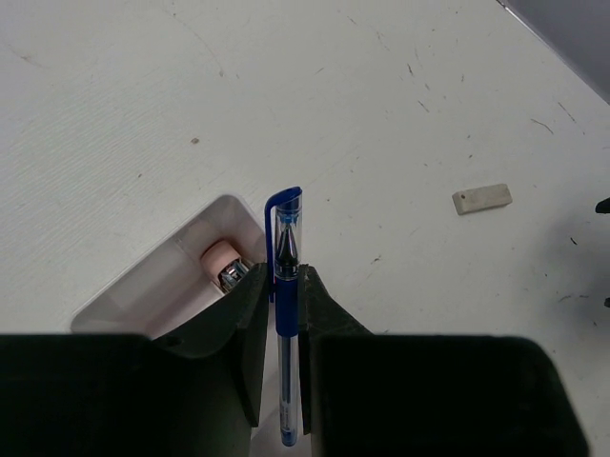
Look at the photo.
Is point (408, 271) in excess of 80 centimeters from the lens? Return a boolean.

false

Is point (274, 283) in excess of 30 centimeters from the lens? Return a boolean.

false

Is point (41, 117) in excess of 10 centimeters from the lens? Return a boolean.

true

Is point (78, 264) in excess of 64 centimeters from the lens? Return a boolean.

false

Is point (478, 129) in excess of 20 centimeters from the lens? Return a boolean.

true

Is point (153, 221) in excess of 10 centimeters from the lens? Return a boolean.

true

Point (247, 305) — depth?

approx. 10.0 centimeters

